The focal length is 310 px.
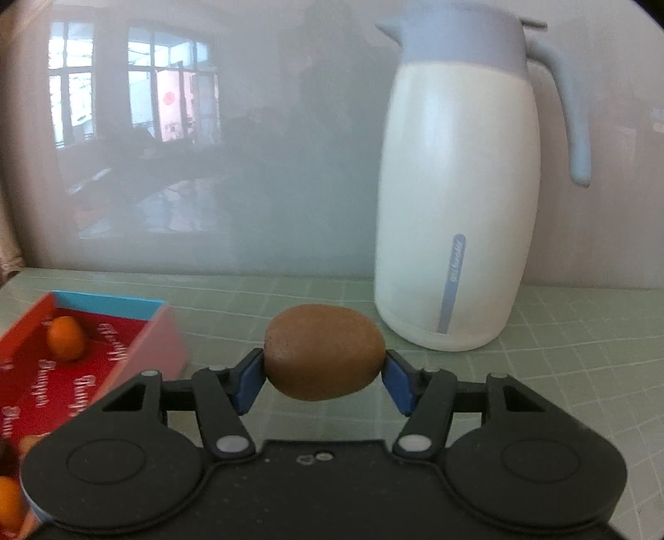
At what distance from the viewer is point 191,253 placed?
380 mm

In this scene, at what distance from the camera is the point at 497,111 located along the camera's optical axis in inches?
5.90

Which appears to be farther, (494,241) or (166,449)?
(494,241)

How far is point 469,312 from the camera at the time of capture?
8.25 inches

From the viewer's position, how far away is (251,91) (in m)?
0.273

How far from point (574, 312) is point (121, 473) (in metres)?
0.372

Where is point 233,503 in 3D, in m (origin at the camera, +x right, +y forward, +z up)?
(-0.015, 0.040, -0.036)

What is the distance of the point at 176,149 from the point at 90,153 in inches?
6.68

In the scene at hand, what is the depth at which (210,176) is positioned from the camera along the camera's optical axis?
1.073 feet

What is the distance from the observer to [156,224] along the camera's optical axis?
369mm

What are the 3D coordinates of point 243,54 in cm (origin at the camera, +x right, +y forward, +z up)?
(-8.6, 25.2, 23.9)

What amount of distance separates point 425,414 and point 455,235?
0.480 ft

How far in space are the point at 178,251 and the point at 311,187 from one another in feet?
0.662

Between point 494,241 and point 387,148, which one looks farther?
point 387,148

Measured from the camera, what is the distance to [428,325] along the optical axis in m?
0.223

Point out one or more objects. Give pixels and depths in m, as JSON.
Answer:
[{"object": "red box", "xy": [162, 332], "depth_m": 0.195}, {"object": "brown kiwi", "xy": [326, 351], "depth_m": 0.110}, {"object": "orange fruit", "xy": [67, 337], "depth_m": 0.202}, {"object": "tall white thermos jug", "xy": [461, 187], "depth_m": 0.175}]

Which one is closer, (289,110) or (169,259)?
(289,110)

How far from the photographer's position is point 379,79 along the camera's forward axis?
25.0cm
